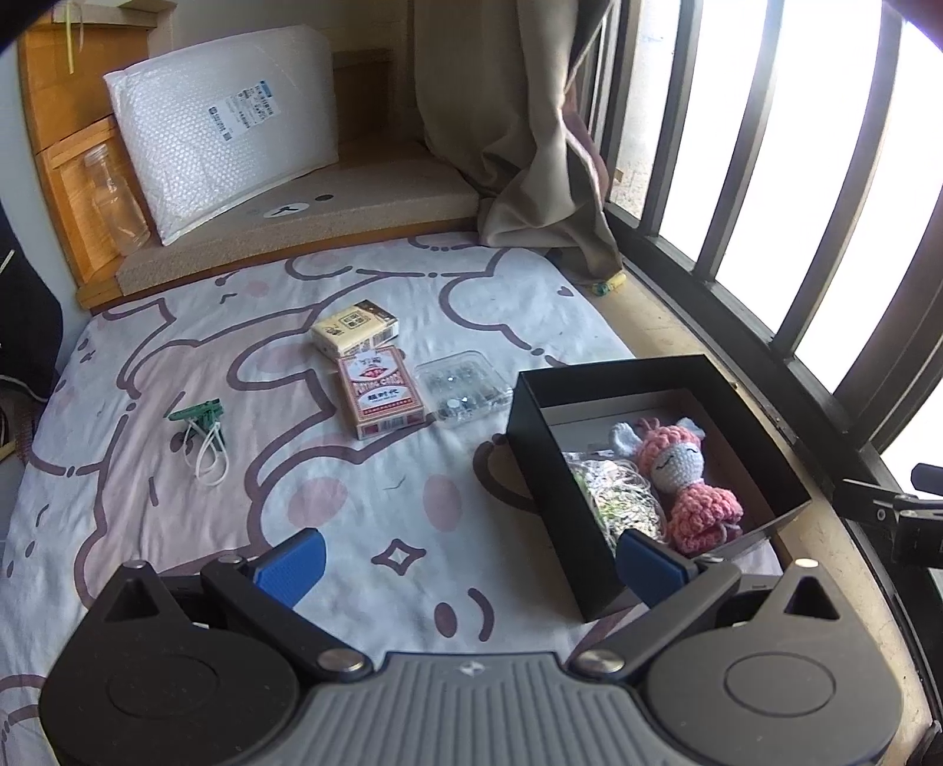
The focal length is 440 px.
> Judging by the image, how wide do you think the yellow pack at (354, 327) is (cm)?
Best guess: 8.0 centimetres.
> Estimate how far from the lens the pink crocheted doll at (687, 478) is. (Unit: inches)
I'd estimate 12.1 inches.
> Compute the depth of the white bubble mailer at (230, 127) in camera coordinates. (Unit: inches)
19.4 inches.
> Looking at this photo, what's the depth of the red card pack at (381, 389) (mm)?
Somewhere near 372 millimetres.
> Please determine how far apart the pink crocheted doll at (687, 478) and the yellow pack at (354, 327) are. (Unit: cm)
Roughly 32.9 centimetres.
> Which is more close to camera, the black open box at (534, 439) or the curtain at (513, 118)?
Going with the black open box.
